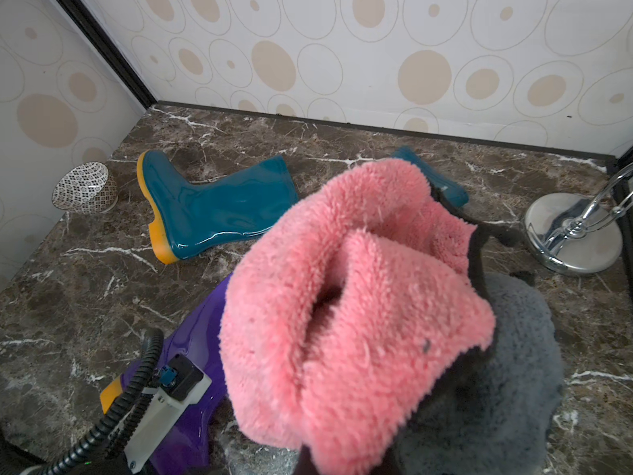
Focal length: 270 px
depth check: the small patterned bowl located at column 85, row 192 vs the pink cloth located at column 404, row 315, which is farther I'd go with the small patterned bowl.
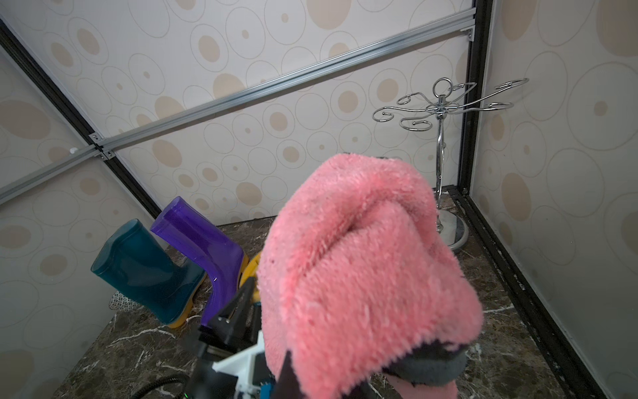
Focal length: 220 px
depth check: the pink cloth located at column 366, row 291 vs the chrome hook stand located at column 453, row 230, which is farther I'd go with the chrome hook stand.
